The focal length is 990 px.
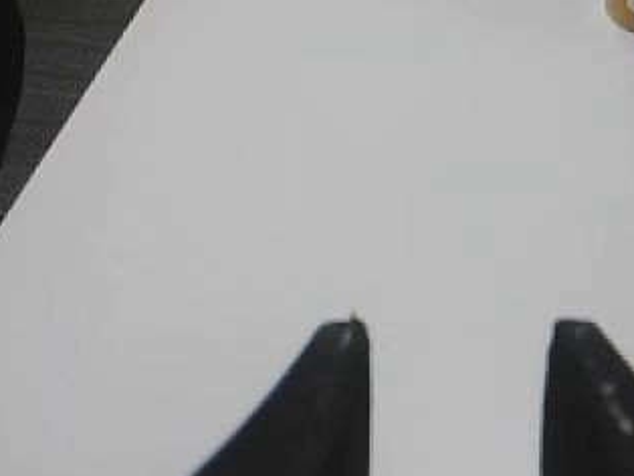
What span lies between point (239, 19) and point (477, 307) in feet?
0.730

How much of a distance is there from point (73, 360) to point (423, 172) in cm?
16.7

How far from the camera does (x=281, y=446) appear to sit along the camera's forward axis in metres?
0.091

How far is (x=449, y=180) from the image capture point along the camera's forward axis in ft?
1.472

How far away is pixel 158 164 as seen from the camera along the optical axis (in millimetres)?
474

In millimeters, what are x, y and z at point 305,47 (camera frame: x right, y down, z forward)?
(-6, -100, 515)

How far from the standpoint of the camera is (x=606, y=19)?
1.652ft

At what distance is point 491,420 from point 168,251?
0.518 feet

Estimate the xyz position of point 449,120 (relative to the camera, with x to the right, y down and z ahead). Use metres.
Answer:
(0.063, -0.057, 0.472)

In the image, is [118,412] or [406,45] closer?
[118,412]

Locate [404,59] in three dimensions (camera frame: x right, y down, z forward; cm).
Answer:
(4.5, -9.2, 50.2)

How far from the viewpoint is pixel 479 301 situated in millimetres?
407

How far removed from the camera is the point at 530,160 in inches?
17.74

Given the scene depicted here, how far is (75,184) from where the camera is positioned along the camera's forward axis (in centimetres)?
47.1

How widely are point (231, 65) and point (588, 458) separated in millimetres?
438

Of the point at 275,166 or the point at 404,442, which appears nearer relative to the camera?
the point at 404,442

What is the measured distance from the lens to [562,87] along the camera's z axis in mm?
476

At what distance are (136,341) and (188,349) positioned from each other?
0.022m

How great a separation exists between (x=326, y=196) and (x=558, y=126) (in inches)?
4.59

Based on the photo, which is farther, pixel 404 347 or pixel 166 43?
pixel 166 43

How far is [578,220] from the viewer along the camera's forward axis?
0.425m
